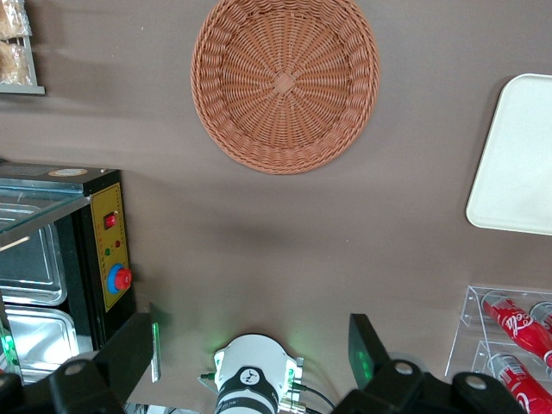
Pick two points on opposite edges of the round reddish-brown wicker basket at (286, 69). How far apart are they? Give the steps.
True size ≈ 29.0 cm
Edge pixels: (192, 87), (378, 87)
Size in pixels = 378 − 192 = 186 px
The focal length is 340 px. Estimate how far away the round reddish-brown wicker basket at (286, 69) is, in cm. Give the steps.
Distance = focal length × true size ÷ size in pixels = 340 × 29.0 ÷ 186 = 53.0 cm
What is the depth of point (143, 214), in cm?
67.2
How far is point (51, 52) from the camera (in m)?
0.584
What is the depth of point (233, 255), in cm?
68.7
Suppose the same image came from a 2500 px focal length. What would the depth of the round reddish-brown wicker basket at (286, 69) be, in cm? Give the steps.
Distance = focal length × true size ÷ size in pixels = 2500 × 29.0 ÷ 186 = 389.8 cm
